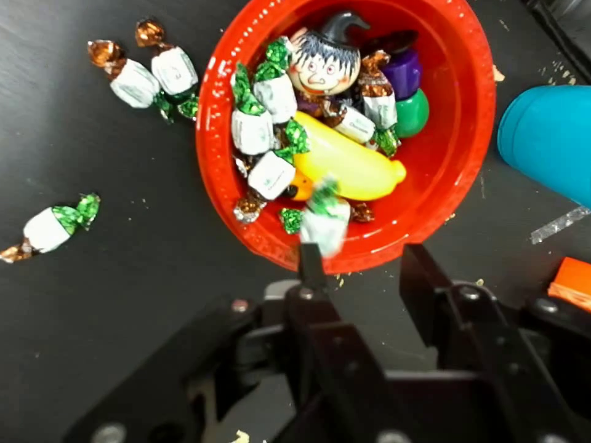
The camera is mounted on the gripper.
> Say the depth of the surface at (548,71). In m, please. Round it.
Approximately 0.33 m
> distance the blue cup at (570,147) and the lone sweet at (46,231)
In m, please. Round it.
Approximately 0.31 m
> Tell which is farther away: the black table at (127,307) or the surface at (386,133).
The black table at (127,307)
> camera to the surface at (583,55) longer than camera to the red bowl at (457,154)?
Yes
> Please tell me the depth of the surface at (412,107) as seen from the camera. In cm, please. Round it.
Approximately 26 cm
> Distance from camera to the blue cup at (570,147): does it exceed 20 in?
No
